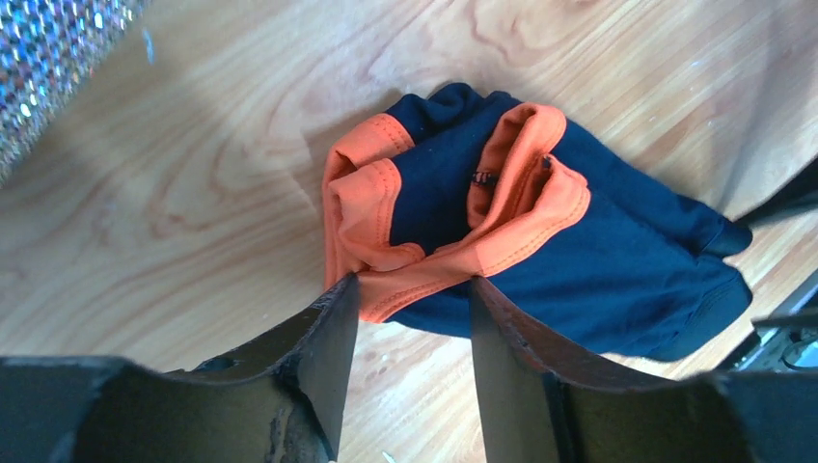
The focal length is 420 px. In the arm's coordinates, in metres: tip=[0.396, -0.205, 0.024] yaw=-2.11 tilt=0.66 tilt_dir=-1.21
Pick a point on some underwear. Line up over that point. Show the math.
Underwear: pixel (476, 187)
Spot straight below the gripper: (412, 284)
Error right in the image ≈ 0.020 m
Error up in the image ≈ 0.035 m
Image right, in the arm's axes = (cos(yaw), sin(yaw)) = (cos(-2.11), sin(-2.11)) = (-0.513, -0.858)
Image up, in the arm's axes = (-sin(yaw), cos(yaw)) = (0.858, -0.513)
Move = error right × image right + error up × image up = 0.020 × (-0.513, -0.858) + 0.035 × (0.858, -0.513) = (0.020, -0.035) m
Goal = tip + move = (0.396, -0.205) + (0.020, -0.035) = (0.416, -0.240) m
Length of the move = √(0.020² + (-0.035)²) = 0.040 m
Already lined up (within 0.02 m)? 0.040 ≥ 0.02, so no
